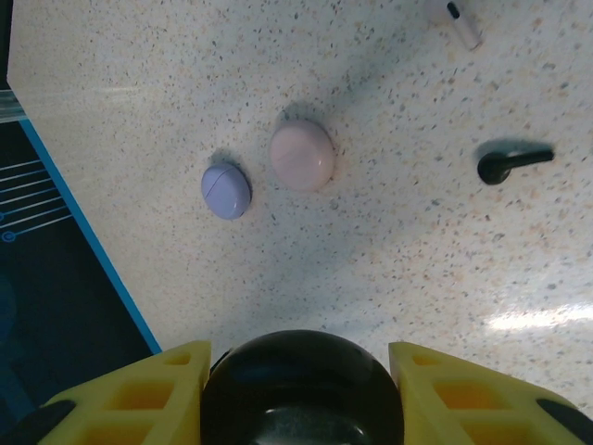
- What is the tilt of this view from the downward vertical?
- 45 deg.
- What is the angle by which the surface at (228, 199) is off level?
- 10 deg.
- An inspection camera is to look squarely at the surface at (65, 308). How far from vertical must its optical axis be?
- 89 deg.
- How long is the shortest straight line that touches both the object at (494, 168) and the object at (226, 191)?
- 18 centimeters.
